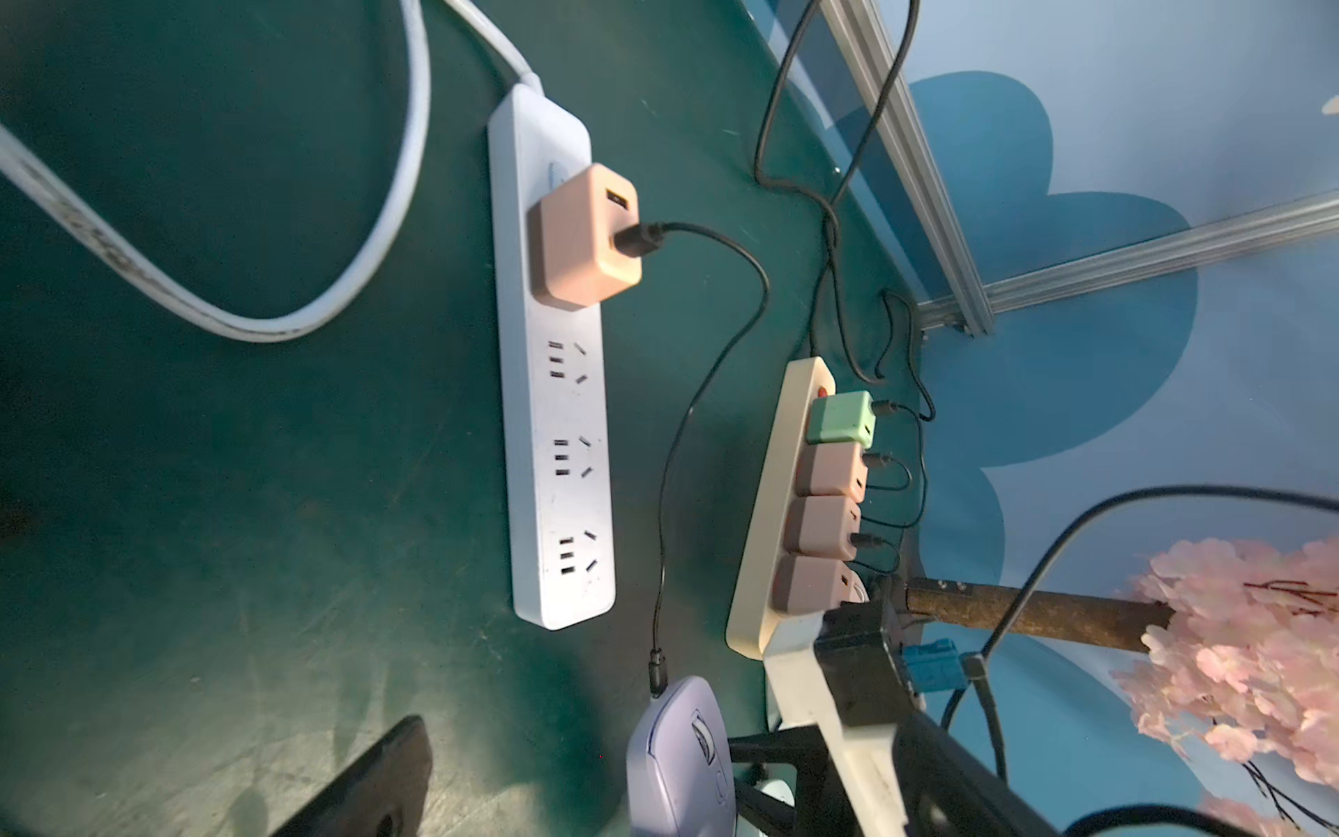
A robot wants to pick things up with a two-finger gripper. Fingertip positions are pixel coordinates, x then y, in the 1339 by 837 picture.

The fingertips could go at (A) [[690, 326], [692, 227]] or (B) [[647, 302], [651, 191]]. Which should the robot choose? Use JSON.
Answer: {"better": "B", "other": "misses"}

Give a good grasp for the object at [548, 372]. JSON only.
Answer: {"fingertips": [[464, 394], [607, 384]]}

